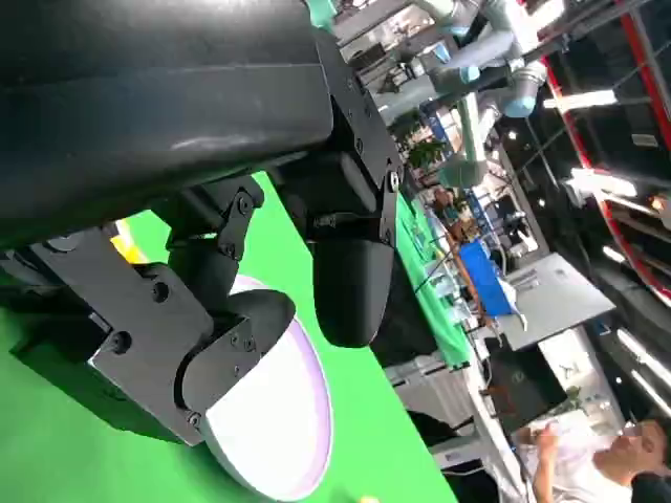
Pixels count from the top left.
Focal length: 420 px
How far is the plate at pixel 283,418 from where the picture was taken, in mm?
That's 388mm.
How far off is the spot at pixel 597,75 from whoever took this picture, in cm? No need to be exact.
Maybe 449cm.
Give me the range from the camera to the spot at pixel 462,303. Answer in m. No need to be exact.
Around 1.17m.
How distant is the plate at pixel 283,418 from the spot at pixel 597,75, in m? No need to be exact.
Around 5.44m.
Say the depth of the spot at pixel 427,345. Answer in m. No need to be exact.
Maybe 1.14m.
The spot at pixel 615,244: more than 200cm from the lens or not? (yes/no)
yes
